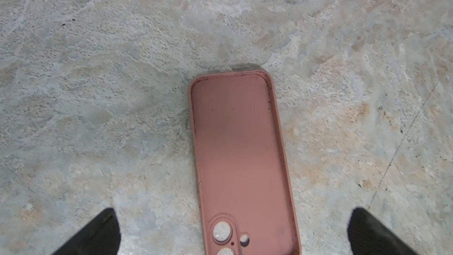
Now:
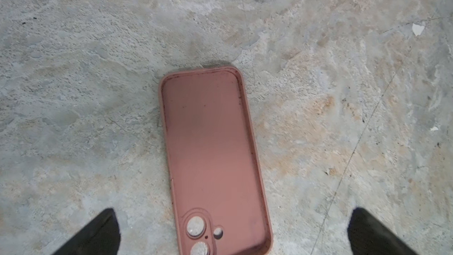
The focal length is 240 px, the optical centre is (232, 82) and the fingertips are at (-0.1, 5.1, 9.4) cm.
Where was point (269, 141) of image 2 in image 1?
[299, 149]
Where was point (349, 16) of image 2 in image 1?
[387, 18]
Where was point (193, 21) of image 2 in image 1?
[223, 23]
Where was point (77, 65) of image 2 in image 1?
[111, 66]
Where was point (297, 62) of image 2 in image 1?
[330, 66]
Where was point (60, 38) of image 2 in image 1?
[96, 39]
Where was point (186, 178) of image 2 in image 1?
[213, 181]
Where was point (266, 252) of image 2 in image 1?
out of view
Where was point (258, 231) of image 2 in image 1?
[286, 242]
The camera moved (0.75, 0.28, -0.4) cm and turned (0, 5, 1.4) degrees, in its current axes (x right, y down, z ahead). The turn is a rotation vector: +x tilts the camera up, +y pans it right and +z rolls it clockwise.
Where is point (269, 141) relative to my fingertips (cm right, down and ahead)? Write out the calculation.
Match in image 1: (299, 149)
Lens distortion: small
Without the rotation = (299, 149) rotated by (0, -5, -1.4) degrees = (278, 146)
Disparity in x = 278 - 269 = 9 px, too small to triangulate
Estimated depth ≈ 22.0 cm
Right of the camera ≈ 3.5 cm
Down from the camera ≈ 5.1 cm
Offset = (right, down, depth) - fingertips = (3.5, 5.1, 22.0) - (-0.1, 5.1, 9.4) = (3.6, 0.0, 12.6) cm
Between the fingers? no
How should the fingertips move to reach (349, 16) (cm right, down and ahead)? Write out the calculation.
Match in image 1: (387, 18)
Lens distortion: small
Without the rotation = (387, 18) rotated by (0, -5, -1.4) degrees = (357, 18)
Disparity in x = 357 - 349 = 8 px, too small to triangulate
Estimated depth ≈ 27.0 cm
Right of the camera ≈ 13.3 cm
Down from the camera ≈ -7.0 cm
Offset = (right, down, depth) - fingertips = (13.3, -7.0, 27.0) - (-0.1, 5.1, 9.4) = (13.4, -12.1, 17.6) cm
Between the fingers? no
